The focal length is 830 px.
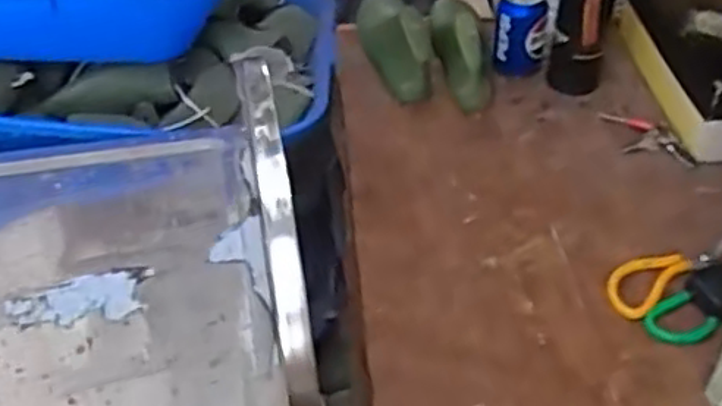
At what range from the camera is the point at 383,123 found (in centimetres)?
105.2

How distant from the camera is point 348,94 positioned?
113.0 centimetres

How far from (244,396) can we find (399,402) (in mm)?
141

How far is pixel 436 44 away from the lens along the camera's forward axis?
111.5cm

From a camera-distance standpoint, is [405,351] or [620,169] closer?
[405,351]

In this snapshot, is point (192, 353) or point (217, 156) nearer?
point (192, 353)

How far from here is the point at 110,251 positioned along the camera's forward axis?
2.810 feet

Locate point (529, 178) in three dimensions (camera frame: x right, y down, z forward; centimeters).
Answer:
(19.7, -3.0, 97.6)

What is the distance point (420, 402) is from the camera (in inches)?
29.51

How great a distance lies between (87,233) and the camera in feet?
2.927

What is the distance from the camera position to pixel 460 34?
3.401 ft

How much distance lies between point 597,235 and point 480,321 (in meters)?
0.182

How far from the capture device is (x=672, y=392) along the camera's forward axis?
2.475ft

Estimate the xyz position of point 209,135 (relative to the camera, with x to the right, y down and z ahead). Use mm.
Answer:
(-182, -81, 989)

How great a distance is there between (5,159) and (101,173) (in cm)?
11.3

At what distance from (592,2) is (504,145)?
0.203 m

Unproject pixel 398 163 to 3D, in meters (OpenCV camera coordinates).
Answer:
(0.044, -0.048, 0.986)

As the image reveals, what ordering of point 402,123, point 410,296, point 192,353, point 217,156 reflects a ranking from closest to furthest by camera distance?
point 192,353
point 410,296
point 217,156
point 402,123

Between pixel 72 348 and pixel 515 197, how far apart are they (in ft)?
1.622

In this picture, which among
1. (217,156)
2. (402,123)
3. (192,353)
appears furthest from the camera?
(402,123)

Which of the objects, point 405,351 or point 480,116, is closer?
point 405,351

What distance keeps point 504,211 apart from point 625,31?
0.442m

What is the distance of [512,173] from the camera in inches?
38.60
